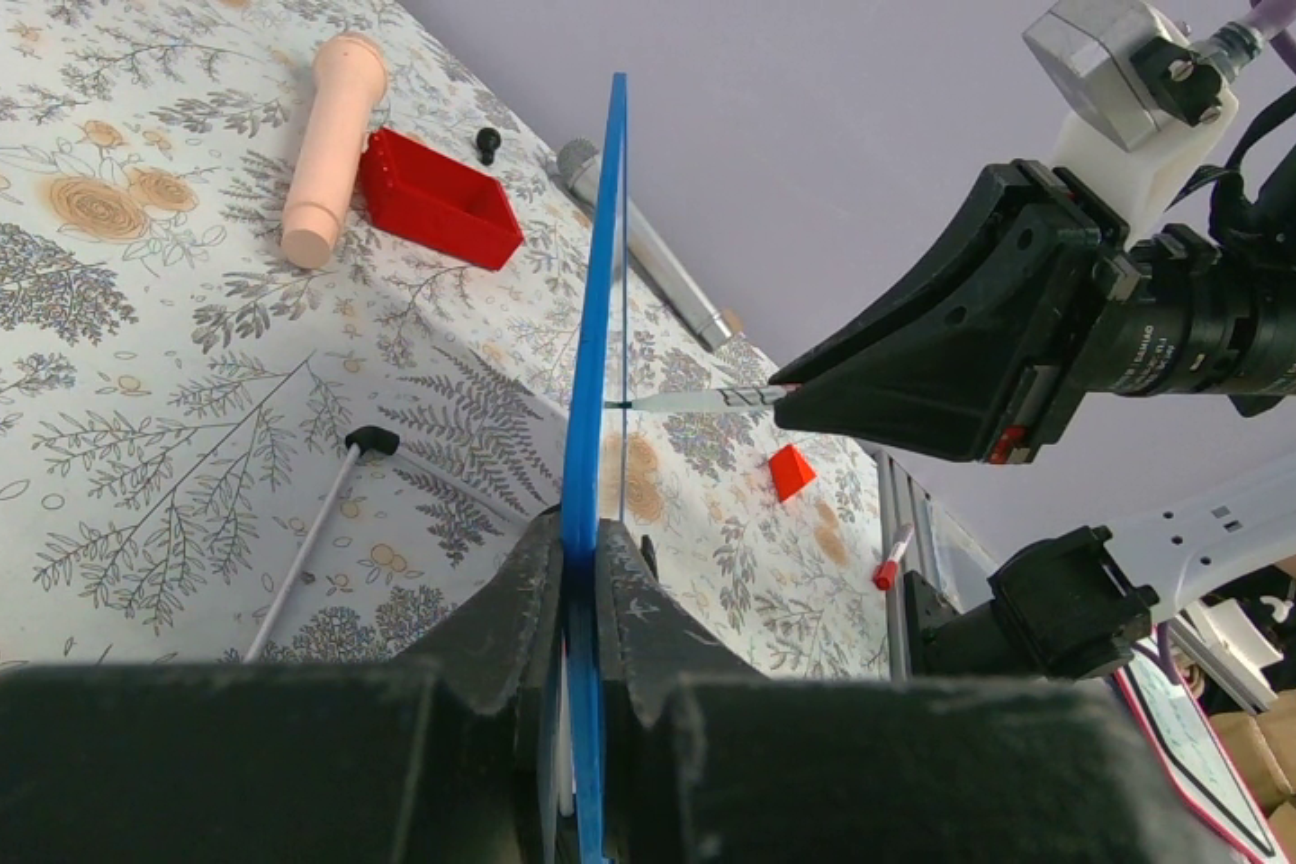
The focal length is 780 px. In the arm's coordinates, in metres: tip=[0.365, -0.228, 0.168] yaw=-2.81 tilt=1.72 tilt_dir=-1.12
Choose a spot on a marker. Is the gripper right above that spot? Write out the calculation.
Marker: pixel (726, 400)
Where the gripper would land: (262, 832)
Error right in the image ~ 0.096 m
Error up in the image ~ 0.156 m
Image right, in the arm's axes = (cos(yaw), sin(yaw)) = (cos(-2.81), sin(-2.81)) = (-0.946, -0.326)
Image up, in the arm's axes = (-sin(yaw), cos(yaw)) = (0.326, -0.946)
Move = error right * image right + error up * image up = 0.096 * (-0.946, -0.326) + 0.156 * (0.326, -0.946) = (-0.040, -0.179) m
Target = tip + move = (0.365, -0.228) + (-0.040, -0.179) = (0.325, -0.407) m
Distance to move = sqrt((-0.040)**2 + (-0.179)**2) = 0.183 m
Lined up (within 0.02 m)? 0.183 >= 0.02, so no
